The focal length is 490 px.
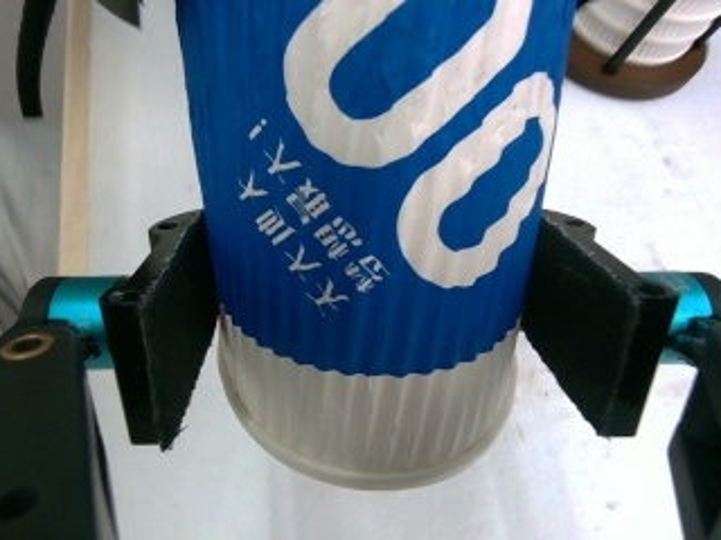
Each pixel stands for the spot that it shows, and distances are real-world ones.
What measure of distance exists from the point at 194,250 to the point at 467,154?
0.180ft

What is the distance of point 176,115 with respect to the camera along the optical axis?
23.5cm

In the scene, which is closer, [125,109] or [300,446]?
[300,446]

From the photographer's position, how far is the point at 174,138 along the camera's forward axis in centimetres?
23.0

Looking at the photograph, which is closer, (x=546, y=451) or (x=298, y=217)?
(x=298, y=217)

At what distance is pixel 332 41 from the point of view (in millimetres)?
65

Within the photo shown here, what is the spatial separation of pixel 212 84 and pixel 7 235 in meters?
0.28

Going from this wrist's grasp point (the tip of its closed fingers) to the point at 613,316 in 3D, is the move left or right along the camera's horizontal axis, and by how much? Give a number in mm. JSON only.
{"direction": "right", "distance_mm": 41}

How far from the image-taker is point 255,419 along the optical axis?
102 mm

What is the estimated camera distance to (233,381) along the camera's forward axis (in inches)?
4.19

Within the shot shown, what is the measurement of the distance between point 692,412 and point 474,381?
34mm

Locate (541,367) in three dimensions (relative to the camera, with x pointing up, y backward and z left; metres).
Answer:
(-0.042, -0.213, -0.077)

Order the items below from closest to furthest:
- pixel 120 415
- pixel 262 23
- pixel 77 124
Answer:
pixel 262 23 → pixel 120 415 → pixel 77 124

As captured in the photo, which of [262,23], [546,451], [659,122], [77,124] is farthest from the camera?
[659,122]

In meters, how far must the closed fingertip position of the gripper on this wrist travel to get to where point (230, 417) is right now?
0.10

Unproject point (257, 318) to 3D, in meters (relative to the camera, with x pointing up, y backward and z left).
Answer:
(-0.009, -0.088, 0.019)

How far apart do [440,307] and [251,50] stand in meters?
0.05

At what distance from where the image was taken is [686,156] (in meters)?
0.28

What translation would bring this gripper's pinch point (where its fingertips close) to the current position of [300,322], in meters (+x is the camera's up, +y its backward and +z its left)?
(-0.003, 0.028, 0.011)

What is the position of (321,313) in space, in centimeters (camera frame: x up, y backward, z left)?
(-0.7, -8.3, 0.7)

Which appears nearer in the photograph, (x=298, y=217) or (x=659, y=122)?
(x=298, y=217)

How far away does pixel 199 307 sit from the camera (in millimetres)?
95

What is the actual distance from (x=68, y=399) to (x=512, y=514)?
0.18 meters

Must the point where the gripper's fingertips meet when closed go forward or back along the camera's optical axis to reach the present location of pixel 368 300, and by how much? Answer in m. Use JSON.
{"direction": "back", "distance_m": 0.032}

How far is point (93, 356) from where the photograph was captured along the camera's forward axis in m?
0.08

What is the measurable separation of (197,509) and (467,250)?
5.76 inches

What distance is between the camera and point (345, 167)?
72mm
